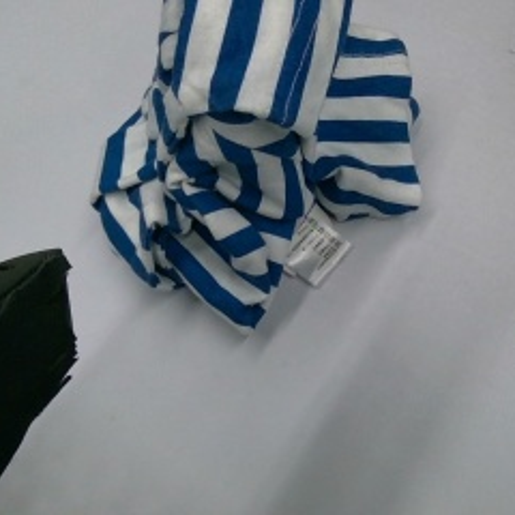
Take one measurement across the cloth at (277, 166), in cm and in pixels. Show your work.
Actual span ≈ 13.4 cm
Opposite edges: (101, 166), (415, 166)
Span in pixels = 415 - 101 = 314 px
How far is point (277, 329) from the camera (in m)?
0.191
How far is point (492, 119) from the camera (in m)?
0.225
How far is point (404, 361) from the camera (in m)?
0.179
